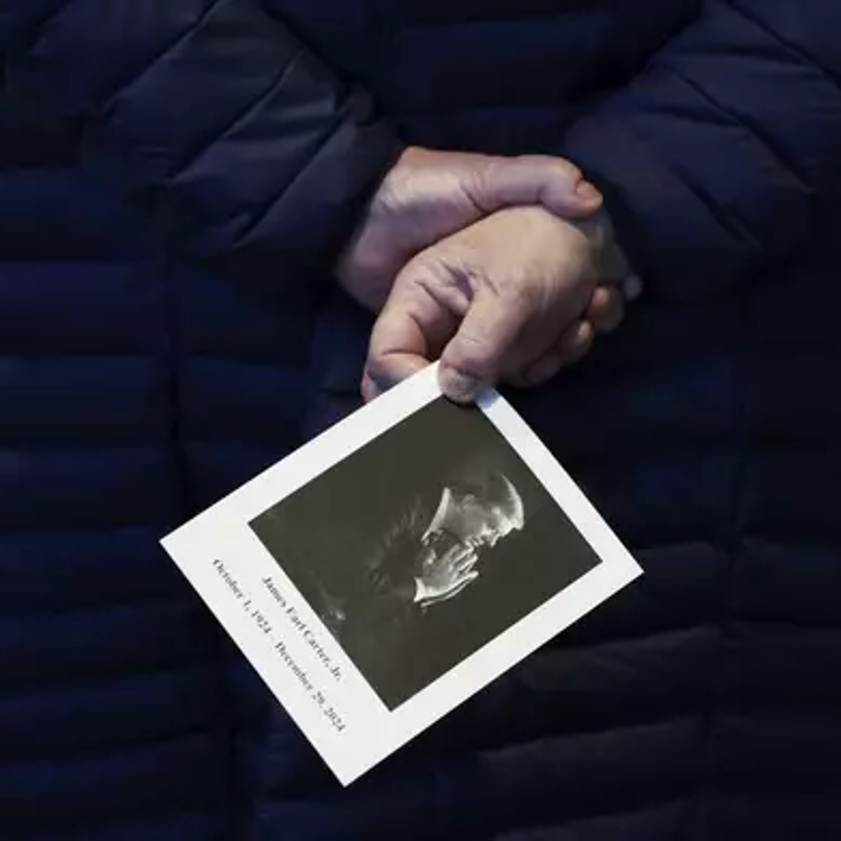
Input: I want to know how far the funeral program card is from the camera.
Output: 1.27 metres.
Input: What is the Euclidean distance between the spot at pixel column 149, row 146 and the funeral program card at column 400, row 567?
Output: Roughly 0.23 metres.
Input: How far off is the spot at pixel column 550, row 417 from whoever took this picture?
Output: 1.32 metres or so.
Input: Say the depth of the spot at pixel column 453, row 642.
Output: Close to 1.27 metres.
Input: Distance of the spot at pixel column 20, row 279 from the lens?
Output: The spot at pixel column 20, row 279 sits about 1.33 metres away.
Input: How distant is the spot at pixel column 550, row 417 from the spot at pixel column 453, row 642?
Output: I get 0.13 metres.
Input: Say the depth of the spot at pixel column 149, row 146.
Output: 1.27 metres, roughly.
